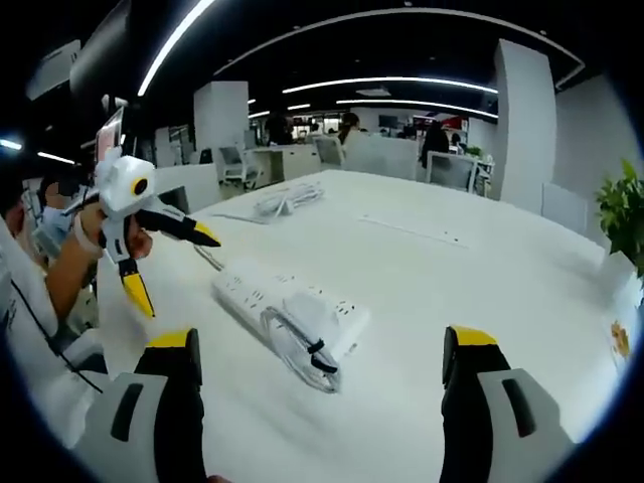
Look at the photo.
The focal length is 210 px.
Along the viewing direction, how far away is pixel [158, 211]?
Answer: It's 0.23 metres away.
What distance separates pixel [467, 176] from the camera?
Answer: I'd say 1.48 metres.
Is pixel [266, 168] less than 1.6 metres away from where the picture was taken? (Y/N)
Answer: N.
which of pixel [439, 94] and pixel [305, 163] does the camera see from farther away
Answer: Looks like pixel [439, 94].
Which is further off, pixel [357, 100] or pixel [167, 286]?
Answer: Farther: pixel [357, 100]
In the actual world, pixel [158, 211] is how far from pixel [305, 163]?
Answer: It's about 2.97 metres.
